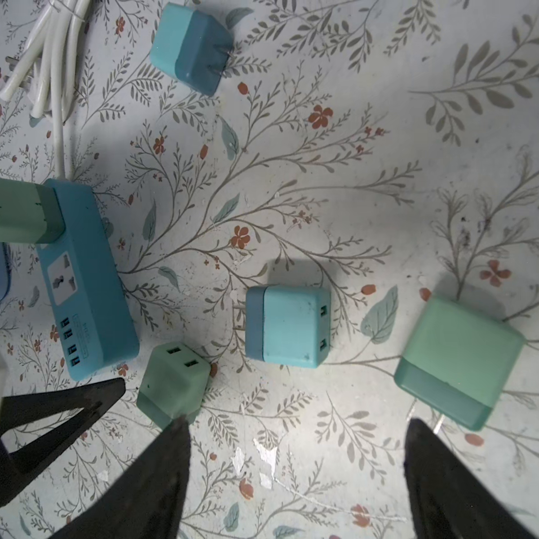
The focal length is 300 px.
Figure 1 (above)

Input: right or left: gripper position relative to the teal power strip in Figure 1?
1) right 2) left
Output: 1)
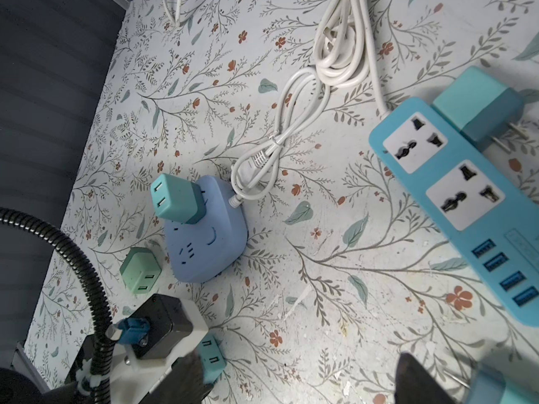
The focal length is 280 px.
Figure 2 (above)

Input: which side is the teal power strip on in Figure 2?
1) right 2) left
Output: 1)
